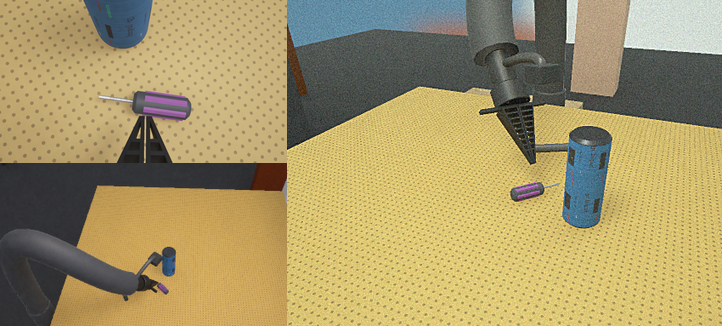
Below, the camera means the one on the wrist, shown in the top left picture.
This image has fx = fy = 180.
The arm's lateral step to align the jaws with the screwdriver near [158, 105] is 1 cm to the right.
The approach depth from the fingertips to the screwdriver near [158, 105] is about 3 cm.
